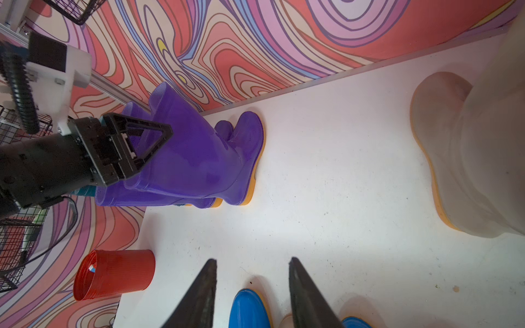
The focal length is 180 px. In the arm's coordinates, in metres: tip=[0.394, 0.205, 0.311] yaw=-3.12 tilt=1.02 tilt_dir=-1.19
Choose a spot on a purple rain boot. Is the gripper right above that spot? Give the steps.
Purple rain boot: pixel (201, 165)
Going straight down, the gripper lands at: (336, 264)
Gap right in the image ≈ -0.173 m
Gap up in the image ≈ 0.144 m
Image right, in the arm's axes = (cos(yaw), sin(yaw)) = (cos(-3.12), sin(-3.12)) = (-1.000, -0.022)
Image up, in the arm's axes = (-sin(yaw), cos(yaw)) = (0.022, -1.000)
Move = gap right × image right + gap up × image up = -0.173 × (-1.000, -0.022) + 0.144 × (0.022, -1.000) = (0.176, -0.140) m
Target = tip + move = (0.394, 0.205) + (0.176, -0.140) = (0.570, 0.065) m
Length of the move = √(0.176² + (-0.140)²) = 0.225 m
Lined up (within 0.02 m)? 0.225 ≥ 0.02, so no
